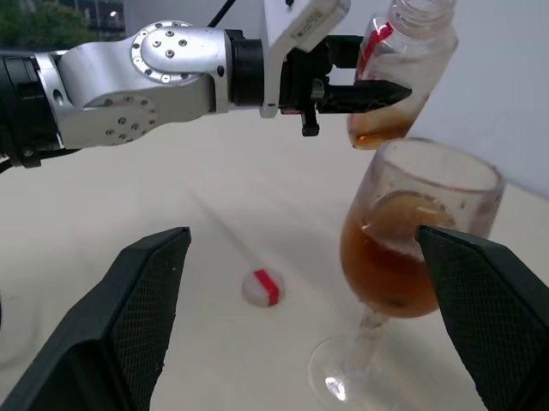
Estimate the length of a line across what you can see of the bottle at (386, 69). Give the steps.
Real span ~ 6.3 cm
Edge pixels: (358, 63), (438, 81)
Apparent span = sqrt((438 - 358)**2 + (81 - 63)**2) = 82 px
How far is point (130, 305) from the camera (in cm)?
6.5
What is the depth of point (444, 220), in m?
0.168
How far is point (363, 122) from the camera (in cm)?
28.9
